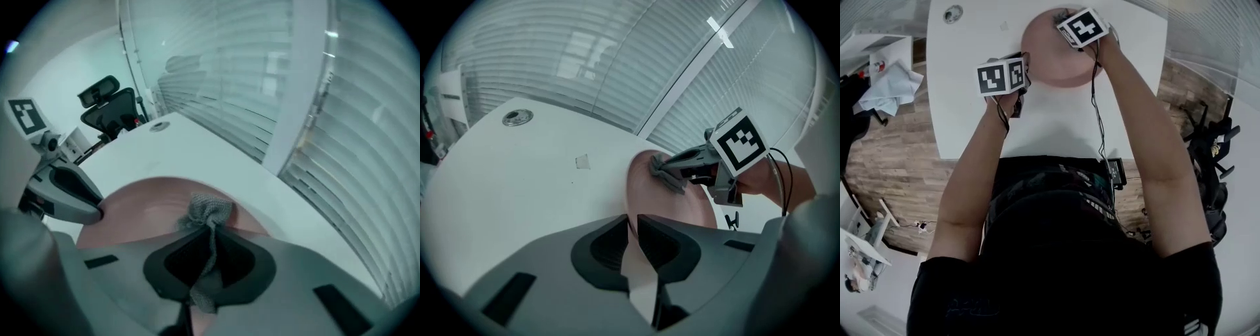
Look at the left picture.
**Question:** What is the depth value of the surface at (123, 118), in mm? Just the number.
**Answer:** 810

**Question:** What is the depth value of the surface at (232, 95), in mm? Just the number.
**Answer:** 178

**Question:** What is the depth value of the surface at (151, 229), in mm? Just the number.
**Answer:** 121

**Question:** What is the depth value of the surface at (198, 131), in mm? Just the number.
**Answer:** 247

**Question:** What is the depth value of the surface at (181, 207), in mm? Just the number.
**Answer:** 126

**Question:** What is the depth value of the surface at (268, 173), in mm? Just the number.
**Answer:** 152

